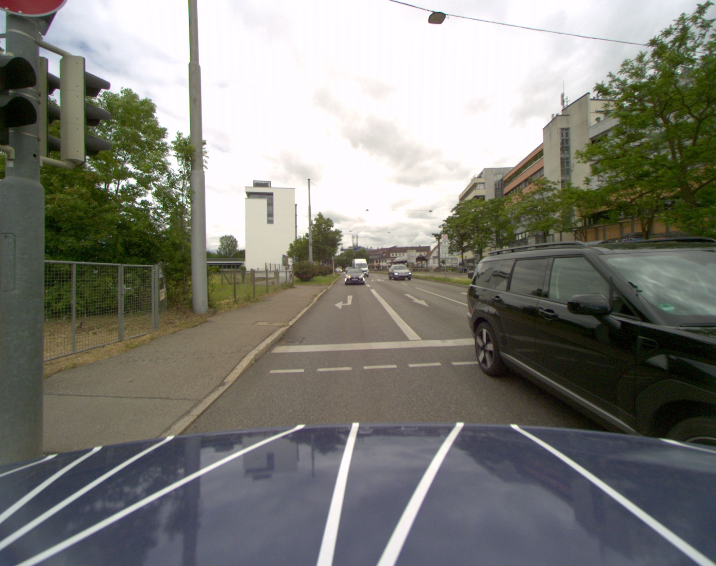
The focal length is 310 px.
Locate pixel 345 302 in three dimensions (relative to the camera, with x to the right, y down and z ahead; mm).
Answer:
(-578, 879, 14507)

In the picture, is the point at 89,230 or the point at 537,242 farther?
the point at 537,242

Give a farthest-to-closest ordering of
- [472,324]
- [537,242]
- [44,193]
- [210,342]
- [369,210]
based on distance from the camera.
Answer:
[537,242], [369,210], [44,193], [210,342], [472,324]

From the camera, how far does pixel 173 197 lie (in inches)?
349

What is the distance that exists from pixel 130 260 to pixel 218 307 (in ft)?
10.9

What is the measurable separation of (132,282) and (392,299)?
33.7 feet

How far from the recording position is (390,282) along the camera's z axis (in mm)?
29077

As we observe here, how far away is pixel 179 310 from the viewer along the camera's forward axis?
30.2 feet

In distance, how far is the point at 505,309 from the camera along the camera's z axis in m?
3.36

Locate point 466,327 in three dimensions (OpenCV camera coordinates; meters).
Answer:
(1.71, 0.70, 4.92)

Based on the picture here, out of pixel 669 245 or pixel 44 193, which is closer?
pixel 44 193

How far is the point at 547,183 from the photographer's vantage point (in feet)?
139

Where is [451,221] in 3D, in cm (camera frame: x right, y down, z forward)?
(1713, -1134, 5607)

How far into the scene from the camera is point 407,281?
2935 centimetres

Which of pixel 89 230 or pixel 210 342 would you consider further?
pixel 89 230

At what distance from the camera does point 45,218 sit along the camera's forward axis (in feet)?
21.8

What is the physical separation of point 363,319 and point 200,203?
5.90m

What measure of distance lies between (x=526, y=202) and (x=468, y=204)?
401 inches

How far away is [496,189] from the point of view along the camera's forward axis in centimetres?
7503

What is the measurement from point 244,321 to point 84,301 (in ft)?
12.0

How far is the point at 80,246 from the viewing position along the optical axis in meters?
7.62

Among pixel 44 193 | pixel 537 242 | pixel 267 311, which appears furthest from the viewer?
pixel 537 242

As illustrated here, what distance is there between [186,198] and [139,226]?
1.38 metres
